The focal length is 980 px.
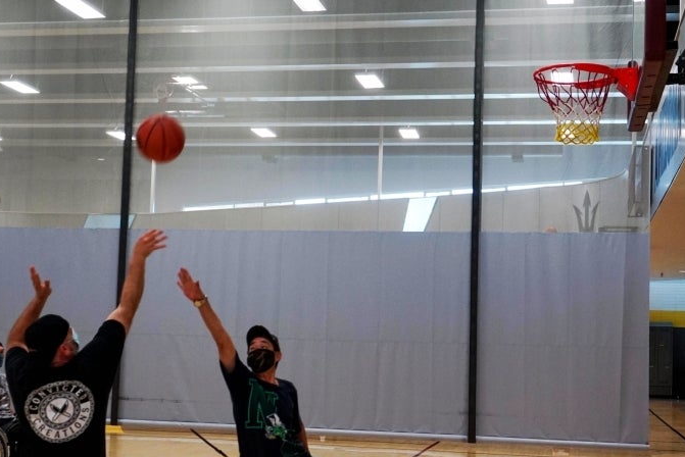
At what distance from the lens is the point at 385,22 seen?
14359 millimetres

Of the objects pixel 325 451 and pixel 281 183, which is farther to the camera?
pixel 281 183

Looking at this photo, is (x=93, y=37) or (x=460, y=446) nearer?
(x=460, y=446)

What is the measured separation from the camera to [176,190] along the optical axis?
14660mm

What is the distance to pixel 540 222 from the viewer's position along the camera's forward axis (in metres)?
13.4

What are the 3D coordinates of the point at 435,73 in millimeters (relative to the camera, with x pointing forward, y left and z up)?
(14107, -1325, 2199)

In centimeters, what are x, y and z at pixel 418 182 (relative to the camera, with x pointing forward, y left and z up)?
(1387, -106, 65)

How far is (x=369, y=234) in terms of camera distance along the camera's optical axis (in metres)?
13.9

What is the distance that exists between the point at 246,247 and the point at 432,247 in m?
2.69

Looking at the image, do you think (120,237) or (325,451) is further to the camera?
(120,237)

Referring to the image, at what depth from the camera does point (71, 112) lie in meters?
15.1

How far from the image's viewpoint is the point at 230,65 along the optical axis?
48.5 feet

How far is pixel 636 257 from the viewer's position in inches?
514

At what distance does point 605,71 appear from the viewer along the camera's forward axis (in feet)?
31.8

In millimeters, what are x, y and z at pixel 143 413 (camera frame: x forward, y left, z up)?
(14285, 2895, -2696)

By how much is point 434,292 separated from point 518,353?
55.9 inches

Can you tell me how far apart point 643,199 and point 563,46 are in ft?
7.95

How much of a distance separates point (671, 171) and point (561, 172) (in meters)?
1.96

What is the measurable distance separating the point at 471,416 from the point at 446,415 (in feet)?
1.23

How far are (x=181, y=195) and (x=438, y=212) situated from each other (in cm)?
384

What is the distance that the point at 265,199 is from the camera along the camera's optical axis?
47.2 feet
